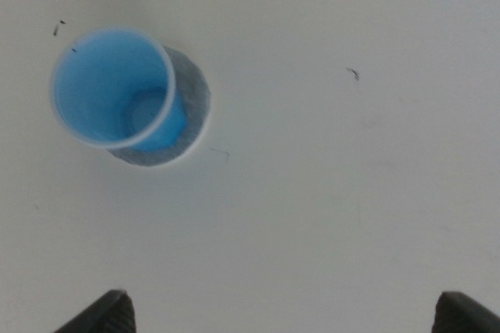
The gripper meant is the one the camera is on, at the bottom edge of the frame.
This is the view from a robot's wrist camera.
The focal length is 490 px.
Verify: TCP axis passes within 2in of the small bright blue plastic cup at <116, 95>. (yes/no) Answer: no
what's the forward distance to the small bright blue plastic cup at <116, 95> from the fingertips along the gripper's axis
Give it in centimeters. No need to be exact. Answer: about 24cm
